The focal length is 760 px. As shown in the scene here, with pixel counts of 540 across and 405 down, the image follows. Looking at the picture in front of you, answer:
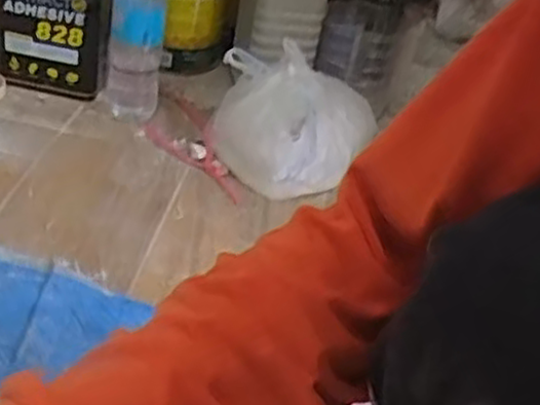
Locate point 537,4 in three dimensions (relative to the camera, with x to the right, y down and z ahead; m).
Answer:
(0.096, -0.071, 0.296)

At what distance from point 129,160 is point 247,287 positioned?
791 mm

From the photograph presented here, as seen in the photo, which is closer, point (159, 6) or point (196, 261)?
point (196, 261)

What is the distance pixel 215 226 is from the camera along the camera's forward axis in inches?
39.85

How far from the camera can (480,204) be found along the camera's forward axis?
12.29 inches

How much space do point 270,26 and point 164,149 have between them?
0.257 metres

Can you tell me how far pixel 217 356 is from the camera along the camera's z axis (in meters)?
0.301

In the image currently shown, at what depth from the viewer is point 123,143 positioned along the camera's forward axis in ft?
3.689

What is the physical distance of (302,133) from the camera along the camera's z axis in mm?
1066

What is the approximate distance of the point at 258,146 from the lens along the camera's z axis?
111.1 cm

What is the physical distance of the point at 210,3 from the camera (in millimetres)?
1300

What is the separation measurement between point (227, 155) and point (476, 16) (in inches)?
17.17

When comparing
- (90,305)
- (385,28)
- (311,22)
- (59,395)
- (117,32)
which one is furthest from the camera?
(385,28)

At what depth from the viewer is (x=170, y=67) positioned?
1.354m

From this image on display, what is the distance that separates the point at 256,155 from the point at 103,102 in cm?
29.5

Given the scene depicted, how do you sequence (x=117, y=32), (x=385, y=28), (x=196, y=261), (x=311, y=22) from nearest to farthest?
(x=196, y=261), (x=117, y=32), (x=311, y=22), (x=385, y=28)

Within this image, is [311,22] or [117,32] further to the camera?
[311,22]

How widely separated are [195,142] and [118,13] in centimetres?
21.7

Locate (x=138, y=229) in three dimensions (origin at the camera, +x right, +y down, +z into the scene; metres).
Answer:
(-0.175, 0.036, 0.995)

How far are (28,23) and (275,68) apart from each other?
378 millimetres

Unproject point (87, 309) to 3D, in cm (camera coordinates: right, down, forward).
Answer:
(-20.1, 11.8, 81.7)

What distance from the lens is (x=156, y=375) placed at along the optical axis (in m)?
0.286

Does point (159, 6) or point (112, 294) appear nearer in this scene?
point (112, 294)
